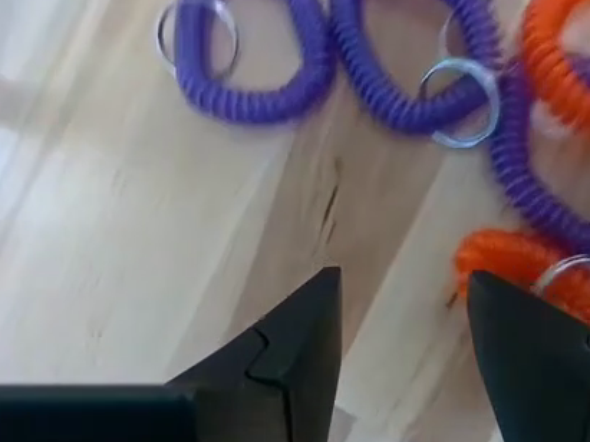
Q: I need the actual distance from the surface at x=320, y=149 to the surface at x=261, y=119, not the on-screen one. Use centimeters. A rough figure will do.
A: About 2 cm
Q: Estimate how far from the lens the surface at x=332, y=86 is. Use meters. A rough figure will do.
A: About 0.13 m
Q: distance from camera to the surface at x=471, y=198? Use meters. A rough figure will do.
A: About 0.12 m
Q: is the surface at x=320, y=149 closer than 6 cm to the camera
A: No
